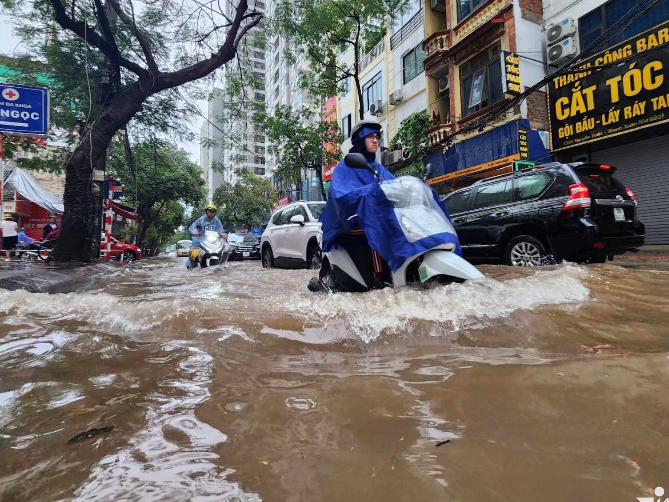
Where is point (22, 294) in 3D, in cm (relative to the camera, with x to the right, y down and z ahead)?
(-281, 38, 372)

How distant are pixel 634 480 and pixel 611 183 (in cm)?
538

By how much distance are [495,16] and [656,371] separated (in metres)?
12.9

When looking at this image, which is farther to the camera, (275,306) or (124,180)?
(124,180)

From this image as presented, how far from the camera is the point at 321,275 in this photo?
11.8ft

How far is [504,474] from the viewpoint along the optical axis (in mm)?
909

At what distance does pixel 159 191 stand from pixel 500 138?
60.7 ft

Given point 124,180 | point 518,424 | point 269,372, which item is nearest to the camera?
point 518,424

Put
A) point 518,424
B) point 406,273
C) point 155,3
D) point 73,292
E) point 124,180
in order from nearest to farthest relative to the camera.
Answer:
point 518,424, point 406,273, point 73,292, point 155,3, point 124,180

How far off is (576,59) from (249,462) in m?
10.5

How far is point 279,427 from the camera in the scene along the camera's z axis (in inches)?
48.2

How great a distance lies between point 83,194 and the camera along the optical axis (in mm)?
7180

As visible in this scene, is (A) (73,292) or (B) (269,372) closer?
(B) (269,372)

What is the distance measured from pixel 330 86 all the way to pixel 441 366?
641 inches

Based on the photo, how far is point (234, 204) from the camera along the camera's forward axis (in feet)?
119

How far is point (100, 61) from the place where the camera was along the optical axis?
26.2 feet

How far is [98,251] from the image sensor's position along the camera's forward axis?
9724 millimetres

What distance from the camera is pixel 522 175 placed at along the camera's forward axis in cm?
567

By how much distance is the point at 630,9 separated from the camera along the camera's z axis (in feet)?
28.7

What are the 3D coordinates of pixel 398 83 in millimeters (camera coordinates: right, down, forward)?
(2935, -7638, 17735)

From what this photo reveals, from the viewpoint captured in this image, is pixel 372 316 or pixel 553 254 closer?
pixel 372 316

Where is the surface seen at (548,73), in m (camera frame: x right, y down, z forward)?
(6.29, -5.22, 11.36)

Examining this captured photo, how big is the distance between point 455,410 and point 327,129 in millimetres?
18357
